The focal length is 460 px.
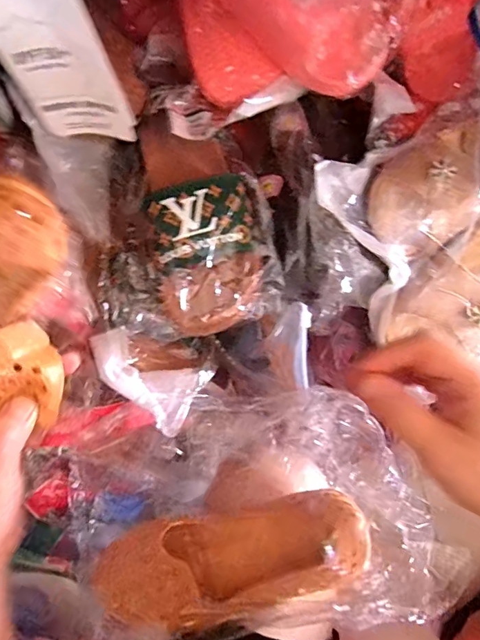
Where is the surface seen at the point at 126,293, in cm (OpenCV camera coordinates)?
(-9.6, -2.3, 39.3)

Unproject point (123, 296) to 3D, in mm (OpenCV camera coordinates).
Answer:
(-98, -20, 389)

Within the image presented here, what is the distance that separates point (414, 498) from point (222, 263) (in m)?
0.622

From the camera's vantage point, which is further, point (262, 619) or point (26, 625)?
point (26, 625)

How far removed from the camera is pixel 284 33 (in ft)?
1.307

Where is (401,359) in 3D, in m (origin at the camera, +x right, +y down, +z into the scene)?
(0.090, 0.022, 0.255)

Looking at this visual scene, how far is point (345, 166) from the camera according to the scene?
376mm

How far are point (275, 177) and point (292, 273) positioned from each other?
0.095 metres

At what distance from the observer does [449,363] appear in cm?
24.4

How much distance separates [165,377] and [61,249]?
168mm

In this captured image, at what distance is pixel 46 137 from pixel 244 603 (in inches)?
15.87

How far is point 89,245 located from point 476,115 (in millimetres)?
369

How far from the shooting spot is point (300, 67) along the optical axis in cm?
40.6

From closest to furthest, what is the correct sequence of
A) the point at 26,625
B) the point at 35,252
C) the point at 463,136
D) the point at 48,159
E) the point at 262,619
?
the point at 35,252
the point at 262,619
the point at 48,159
the point at 463,136
the point at 26,625

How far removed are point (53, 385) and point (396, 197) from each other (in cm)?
29.7

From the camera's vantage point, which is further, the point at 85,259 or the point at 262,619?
the point at 85,259

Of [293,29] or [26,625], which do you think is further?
[26,625]

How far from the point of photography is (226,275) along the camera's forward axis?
363 millimetres

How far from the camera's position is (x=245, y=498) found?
1.204 ft

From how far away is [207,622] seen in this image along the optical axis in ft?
1.115

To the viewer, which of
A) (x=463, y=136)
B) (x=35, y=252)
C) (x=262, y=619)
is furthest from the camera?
(x=463, y=136)

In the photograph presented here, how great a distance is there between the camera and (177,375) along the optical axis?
0.395 metres

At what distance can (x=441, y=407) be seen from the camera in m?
0.246
